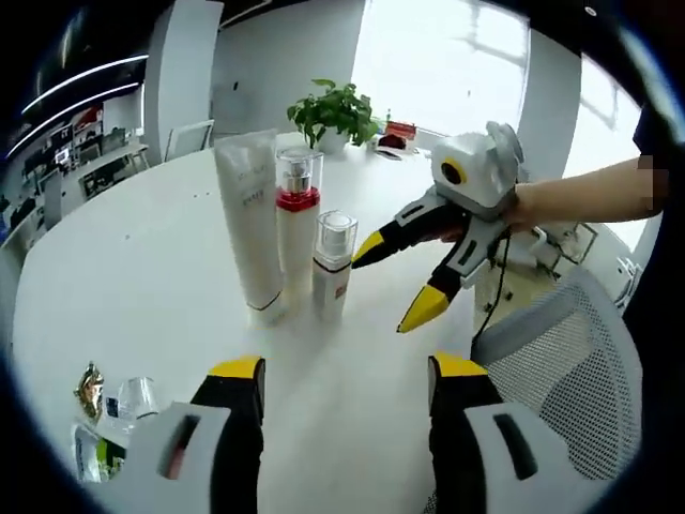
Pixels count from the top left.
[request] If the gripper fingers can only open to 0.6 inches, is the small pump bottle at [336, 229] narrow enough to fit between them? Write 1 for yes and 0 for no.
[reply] 0
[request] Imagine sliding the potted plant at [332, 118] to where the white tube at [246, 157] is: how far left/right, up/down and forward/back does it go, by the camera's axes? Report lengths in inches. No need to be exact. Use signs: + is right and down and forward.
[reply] [0, 19, -25]
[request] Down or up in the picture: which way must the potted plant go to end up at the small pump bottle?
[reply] down
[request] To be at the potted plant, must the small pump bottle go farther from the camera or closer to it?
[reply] farther
